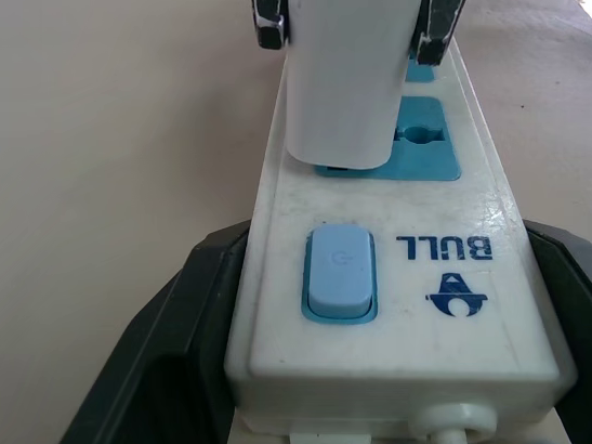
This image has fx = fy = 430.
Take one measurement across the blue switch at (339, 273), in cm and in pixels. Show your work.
True span ≈ 1.9 cm
Edge pixels: (339, 224), (339, 323)
Apparent span = 323 - 224 = 99 px
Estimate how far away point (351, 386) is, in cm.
6.8
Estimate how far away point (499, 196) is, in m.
0.09
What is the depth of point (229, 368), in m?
0.07
